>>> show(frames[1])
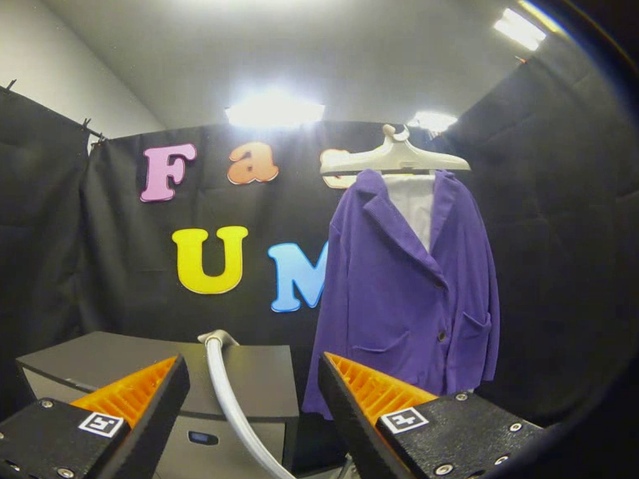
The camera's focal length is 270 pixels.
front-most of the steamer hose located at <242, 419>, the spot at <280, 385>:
the steamer hose located at <242, 419>
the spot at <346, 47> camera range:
1.68 m
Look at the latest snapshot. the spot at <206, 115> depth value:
2.54 m
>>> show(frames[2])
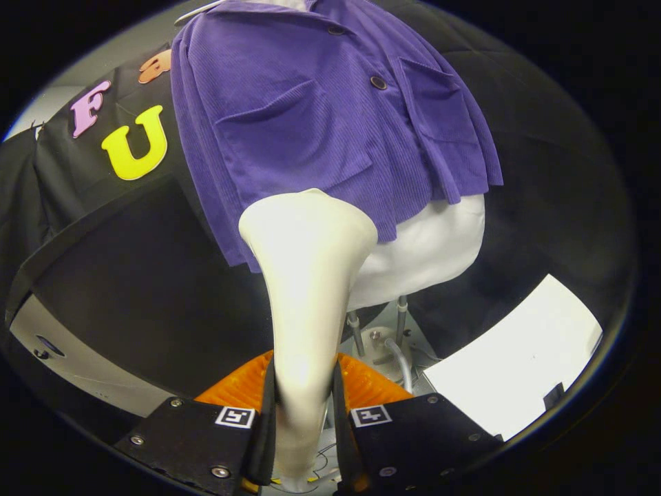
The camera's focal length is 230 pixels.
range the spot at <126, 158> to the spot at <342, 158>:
0.83 m
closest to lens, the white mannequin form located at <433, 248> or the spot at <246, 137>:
the spot at <246, 137>
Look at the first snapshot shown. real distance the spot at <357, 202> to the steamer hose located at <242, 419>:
0.48 m
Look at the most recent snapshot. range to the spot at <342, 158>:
0.21 m
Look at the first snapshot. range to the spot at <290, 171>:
1.11 m
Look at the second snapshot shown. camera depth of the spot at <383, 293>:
0.31 m
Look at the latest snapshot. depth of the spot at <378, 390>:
0.08 m
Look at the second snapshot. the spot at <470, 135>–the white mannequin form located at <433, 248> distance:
0.18 m
